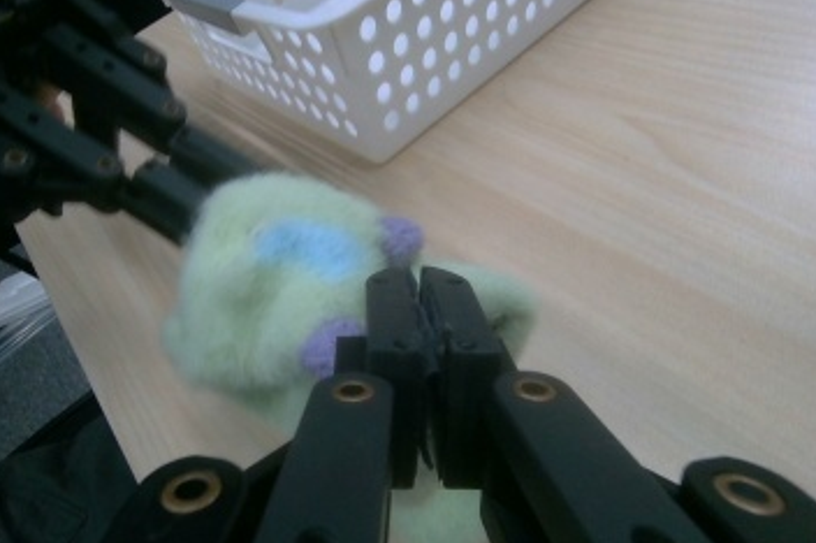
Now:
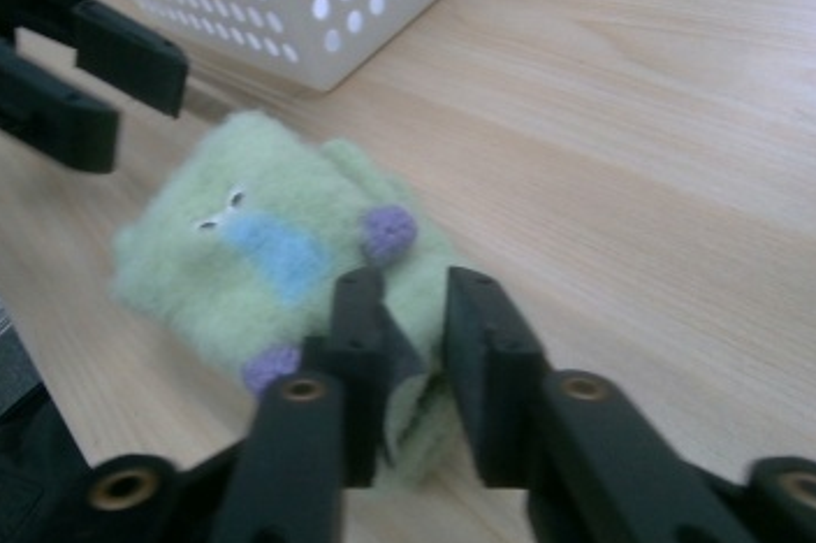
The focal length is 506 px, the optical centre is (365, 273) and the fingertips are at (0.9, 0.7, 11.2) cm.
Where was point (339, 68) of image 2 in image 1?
[395, 143]
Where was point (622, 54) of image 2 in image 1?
[665, 155]
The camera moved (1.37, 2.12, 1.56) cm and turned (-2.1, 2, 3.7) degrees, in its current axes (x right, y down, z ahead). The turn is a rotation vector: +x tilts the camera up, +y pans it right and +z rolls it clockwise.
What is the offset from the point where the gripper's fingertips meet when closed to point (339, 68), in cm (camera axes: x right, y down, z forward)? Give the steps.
Match in image 1: (395, 143)
Lens distortion: small
With the camera's turn undone = (395, 143) rotated by (2.1, -2, -3.7) degrees = (368, 122)
Parallax in y = 122 - 68 = 54 px
Pixels from centre = 122 - 273 = -151 px
Depth = (focal length × move down - pixels from centre × move ahead) / parallax = (506 × 2.12 - (-151) × 1.56) / 54 = (1072.72 - (-235.56)) / 54 = 1308.28 / 54 = 24.2 cm
Right of the camera = (x - centre x) × depth / focal length = (339 - 365) × 24.2 / 506 = -1.2 cm
Down from the camera = (y - centre y) × depth / focal length = (68 - 273) × 24.2 / 506 = -9.8 cm
From the fingertips = (right, down, depth) - fingertips = (-1.2, -9.8, 24.2) - (0.9, 0.7, 11.2) = (-2.1, -10.5, 13.0) cm
Would closing now pinch that exact spot? no
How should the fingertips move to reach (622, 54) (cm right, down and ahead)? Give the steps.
Match in image 1: (665, 155)
Lens distortion: small
With the camera's turn undone = (665, 155) rotated by (2.1, -2, -3.7) degrees = (636, 119)
Parallax in y = 119 - 54 = 65 px
Pixels from centre = 119 - 273 = -154 px
Depth = (focal length × move down - pixels from centre × move ahead) / parallax = (506 × 2.12 - (-154) × 1.56) / 65 = (1072.72 - (-240.24)) / 65 = 1312.96 / 65 = 20.2 cm
Right of the camera ≈ 10.4 cm
Down from the camera ≈ -8.8 cm
From the fingertips = (right, down, depth) - fingertips = (10.4, -8.8, 20.2) - (0.9, 0.7, 11.2) = (9.5, -9.5, 9.0) cm
Would closing now pinch that exact spot? no
